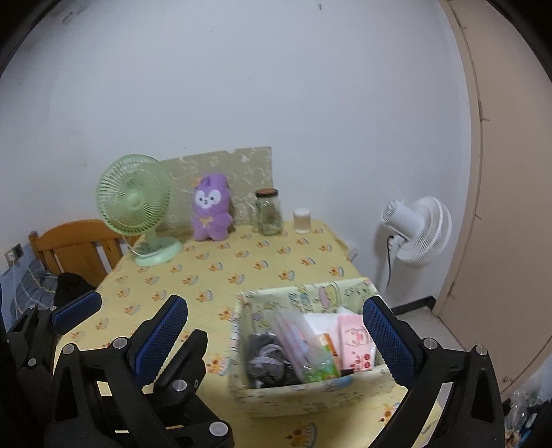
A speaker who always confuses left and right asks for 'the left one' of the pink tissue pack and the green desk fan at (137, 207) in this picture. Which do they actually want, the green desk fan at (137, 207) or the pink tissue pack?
the pink tissue pack
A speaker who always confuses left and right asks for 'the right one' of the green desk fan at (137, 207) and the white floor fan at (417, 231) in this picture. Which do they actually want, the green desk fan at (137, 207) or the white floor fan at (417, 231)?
the green desk fan
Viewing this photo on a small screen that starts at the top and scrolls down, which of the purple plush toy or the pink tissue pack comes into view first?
the purple plush toy
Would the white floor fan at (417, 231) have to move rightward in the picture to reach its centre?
no
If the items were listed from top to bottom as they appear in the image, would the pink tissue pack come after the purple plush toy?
yes
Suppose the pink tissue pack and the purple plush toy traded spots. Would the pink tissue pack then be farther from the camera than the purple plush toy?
yes
